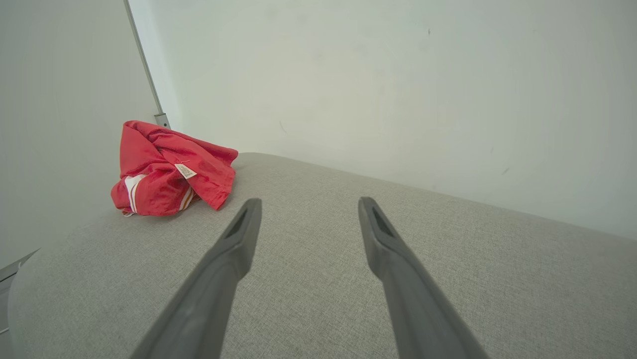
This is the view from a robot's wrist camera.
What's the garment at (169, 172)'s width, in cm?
13.1
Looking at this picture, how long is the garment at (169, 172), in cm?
18.5
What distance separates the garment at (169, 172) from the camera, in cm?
36.2
